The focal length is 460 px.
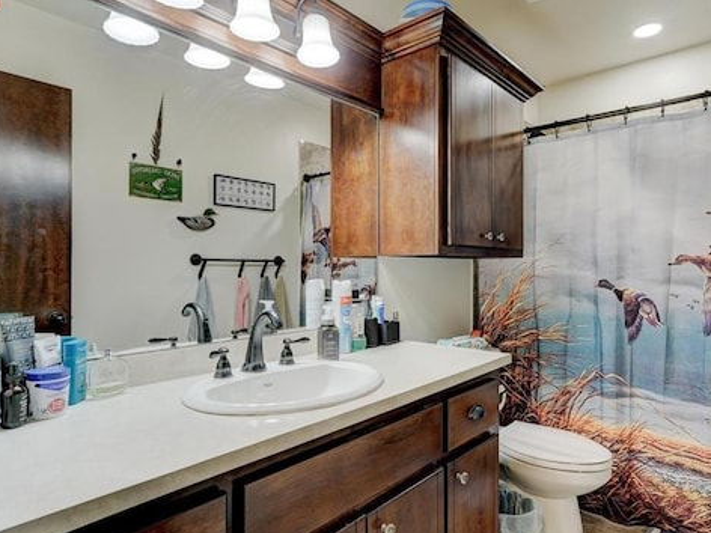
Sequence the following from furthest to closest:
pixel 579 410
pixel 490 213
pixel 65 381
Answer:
pixel 579 410 > pixel 490 213 > pixel 65 381

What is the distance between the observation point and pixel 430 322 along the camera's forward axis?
2193mm

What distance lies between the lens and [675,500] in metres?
1.99

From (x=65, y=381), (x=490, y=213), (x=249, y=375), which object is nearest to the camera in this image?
(x=65, y=381)

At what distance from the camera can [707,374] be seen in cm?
190

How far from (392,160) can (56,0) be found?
106 centimetres

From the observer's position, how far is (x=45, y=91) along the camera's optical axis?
3.73 feet

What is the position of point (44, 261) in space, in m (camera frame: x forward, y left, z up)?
(1.14, 0.71, 0.01)

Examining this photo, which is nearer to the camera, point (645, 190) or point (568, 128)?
point (645, 190)

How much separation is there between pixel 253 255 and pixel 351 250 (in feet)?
1.38

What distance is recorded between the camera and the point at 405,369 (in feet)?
4.61

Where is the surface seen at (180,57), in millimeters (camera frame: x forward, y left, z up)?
(1354, 483, 582)

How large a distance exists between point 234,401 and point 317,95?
108 centimetres

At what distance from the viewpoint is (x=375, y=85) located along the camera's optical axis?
1.80 meters

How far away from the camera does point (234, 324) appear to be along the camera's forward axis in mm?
1468

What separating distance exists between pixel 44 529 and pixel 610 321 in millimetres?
2269

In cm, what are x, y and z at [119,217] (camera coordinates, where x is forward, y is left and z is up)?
(125, 60, 12)

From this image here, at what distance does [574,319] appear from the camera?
2272mm

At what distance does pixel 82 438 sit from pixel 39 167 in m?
0.63

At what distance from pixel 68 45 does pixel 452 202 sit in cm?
118

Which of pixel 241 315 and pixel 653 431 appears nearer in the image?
pixel 241 315

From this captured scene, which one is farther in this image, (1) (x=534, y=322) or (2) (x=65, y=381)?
(1) (x=534, y=322)

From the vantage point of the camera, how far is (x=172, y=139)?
4.42ft
